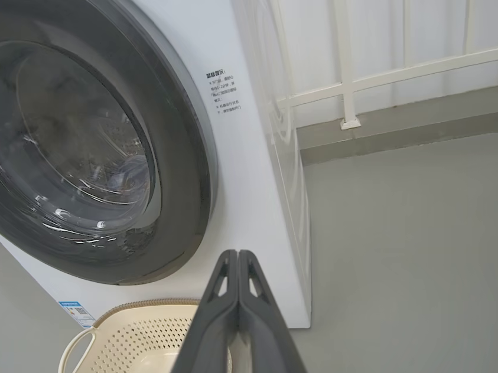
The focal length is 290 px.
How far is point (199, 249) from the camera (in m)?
0.47
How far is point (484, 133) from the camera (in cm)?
96.4
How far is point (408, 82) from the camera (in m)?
1.07
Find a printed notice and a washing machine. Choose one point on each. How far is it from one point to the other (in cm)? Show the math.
Printed notice: pixel (222, 86), depth ≈ 31.9 cm
Washing machine: pixel (178, 148), depth ≈ 32.5 cm
Offset across the image ≈ 8.3 cm
Depth offset = 32.5 − 31.9 = 0.6 cm
Total distance = √(offset across the image² + depth offset²) = √(8.3² + 0.6²) = 8.3 cm
